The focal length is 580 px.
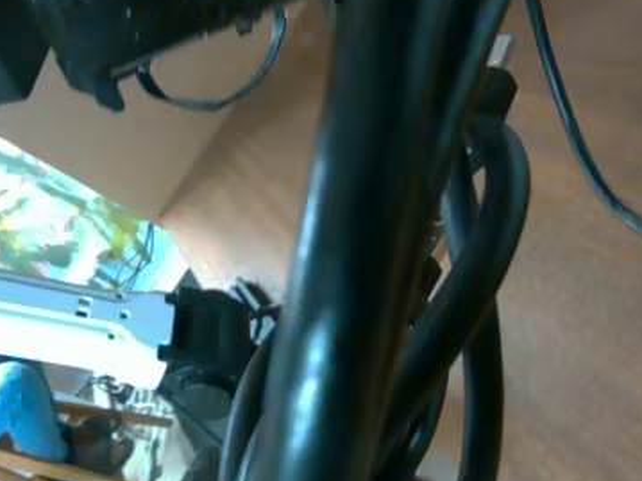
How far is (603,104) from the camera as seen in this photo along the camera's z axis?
479 millimetres

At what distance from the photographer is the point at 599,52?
1.658ft

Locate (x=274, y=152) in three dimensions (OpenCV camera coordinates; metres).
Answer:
(-0.066, -0.120, 0.808)

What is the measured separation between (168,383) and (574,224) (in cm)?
32.5

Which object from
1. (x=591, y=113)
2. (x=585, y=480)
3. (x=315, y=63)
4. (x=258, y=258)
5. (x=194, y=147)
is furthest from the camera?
(x=194, y=147)

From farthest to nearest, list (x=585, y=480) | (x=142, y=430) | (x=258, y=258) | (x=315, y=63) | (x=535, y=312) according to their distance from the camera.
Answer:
(x=142, y=430) > (x=315, y=63) > (x=258, y=258) > (x=535, y=312) > (x=585, y=480)

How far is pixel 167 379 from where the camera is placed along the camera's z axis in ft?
1.399

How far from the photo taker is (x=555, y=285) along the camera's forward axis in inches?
17.06

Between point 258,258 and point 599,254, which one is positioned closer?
point 599,254

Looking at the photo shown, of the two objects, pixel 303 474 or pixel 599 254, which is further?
pixel 599 254

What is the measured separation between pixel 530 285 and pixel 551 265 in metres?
0.021

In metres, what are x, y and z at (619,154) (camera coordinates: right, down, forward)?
(0.219, -0.063, 0.448)

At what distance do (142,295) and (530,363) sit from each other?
28.8 cm

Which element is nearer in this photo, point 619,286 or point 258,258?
point 619,286

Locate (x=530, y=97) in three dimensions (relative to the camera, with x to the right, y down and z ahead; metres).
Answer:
(0.183, -0.126, 0.534)

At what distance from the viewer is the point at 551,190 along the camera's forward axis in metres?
0.473

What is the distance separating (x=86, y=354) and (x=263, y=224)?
0.364 metres

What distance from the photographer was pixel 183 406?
44.5cm

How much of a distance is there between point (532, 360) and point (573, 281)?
63 mm

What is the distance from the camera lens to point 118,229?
100.85 inches

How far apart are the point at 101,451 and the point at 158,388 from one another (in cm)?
168.1

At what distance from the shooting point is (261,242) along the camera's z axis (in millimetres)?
727

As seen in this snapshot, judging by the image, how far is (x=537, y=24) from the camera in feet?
1.814
